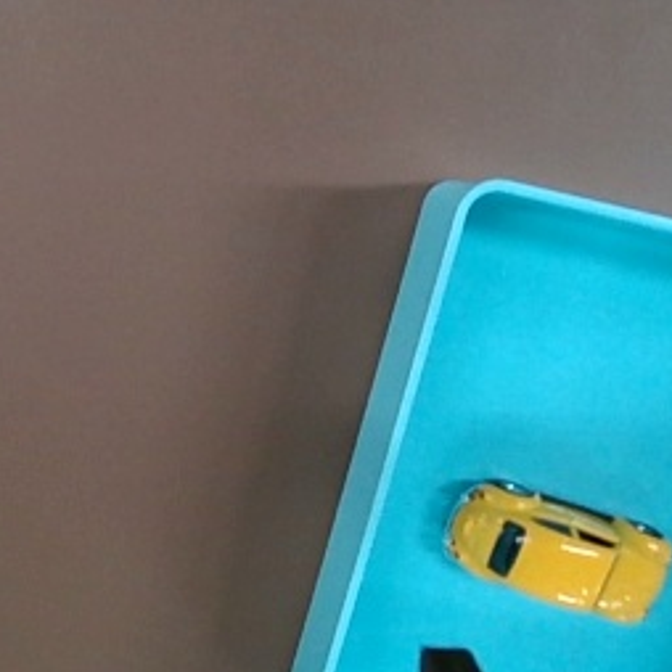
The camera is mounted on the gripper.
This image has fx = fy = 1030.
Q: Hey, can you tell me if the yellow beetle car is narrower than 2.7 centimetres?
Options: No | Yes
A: No
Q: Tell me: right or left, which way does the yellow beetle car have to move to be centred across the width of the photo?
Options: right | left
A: left
